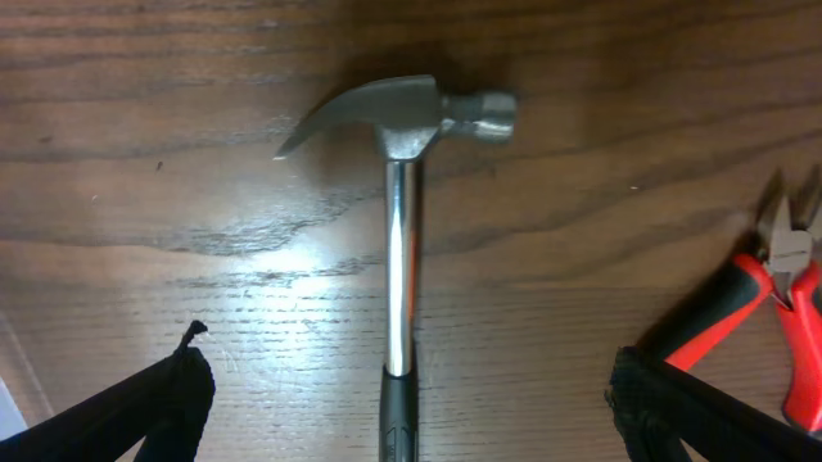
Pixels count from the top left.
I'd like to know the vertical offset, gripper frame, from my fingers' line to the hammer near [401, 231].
1.4cm up
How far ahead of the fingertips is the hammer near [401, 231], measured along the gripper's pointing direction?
roughly 5.2cm
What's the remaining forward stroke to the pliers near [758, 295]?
roughly 4.4cm
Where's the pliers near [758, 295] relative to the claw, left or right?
right
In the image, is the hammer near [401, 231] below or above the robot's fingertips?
above
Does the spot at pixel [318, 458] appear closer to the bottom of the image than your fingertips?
yes
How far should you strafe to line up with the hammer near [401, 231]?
0.2cm to the left
